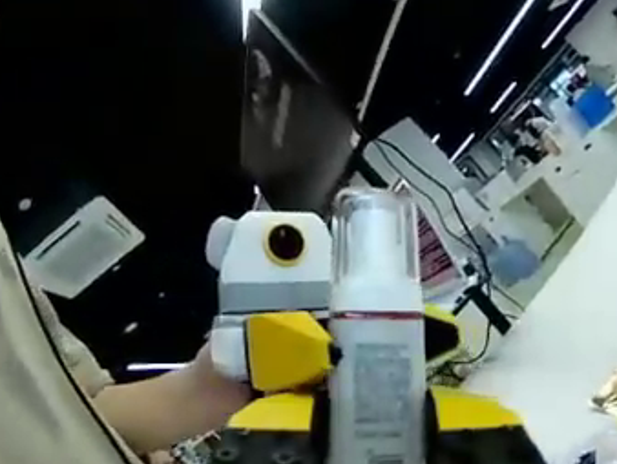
Of the two, the pump bottle at x=378, y=368 and the surface at x=484, y=203, the farther is the surface at x=484, y=203.
In the real scene, the pump bottle at x=378, y=368 and the surface at x=240, y=17 are separated by 2.57 metres, point to point.
The surface at x=484, y=203 lies at a distance from the surface at x=398, y=0 of about 2.30 metres.
The camera's distance to the surface at x=70, y=287 is greater than its distance to the surface at x=240, y=17 by 0.79 metres.
The surface at x=588, y=408 appears at a camera distance of 0.28 metres.
The camera is separated from the surface at x=572, y=209 by 2.61 metres.
